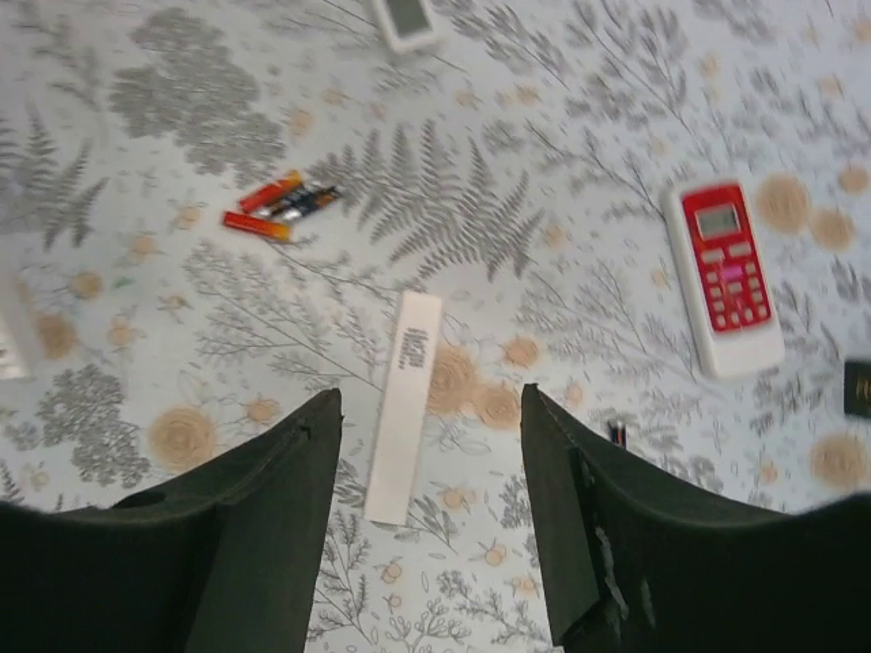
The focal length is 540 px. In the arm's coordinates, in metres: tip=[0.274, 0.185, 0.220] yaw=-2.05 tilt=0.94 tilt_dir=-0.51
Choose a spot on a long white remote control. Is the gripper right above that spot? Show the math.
Long white remote control: at (727, 295)
Spot straight below the gripper: (419, 382)
Offset right in the image ≈ 0.199 m
Offset up in the image ≈ 0.057 m
Image right, in the arm's axes = (cos(yaw), sin(yaw)) = (cos(-2.05), sin(-2.05)) = (-0.461, -0.887)
Image up, in the arm's axes = (-sin(yaw), cos(yaw)) = (0.887, -0.461)
Move = offset right × image right + offset up × image up = 0.199 × (-0.461, -0.887) + 0.057 × (0.887, -0.461) = (-0.041, -0.203) m
New position = tip + move = (0.274, 0.185) + (-0.041, -0.203) = (0.233, -0.018) m
Distance to move = √((-0.041)² + (-0.203)²) = 0.207 m
Lined up (within 0.02 m)? 0.207 ≥ 0.02, so no
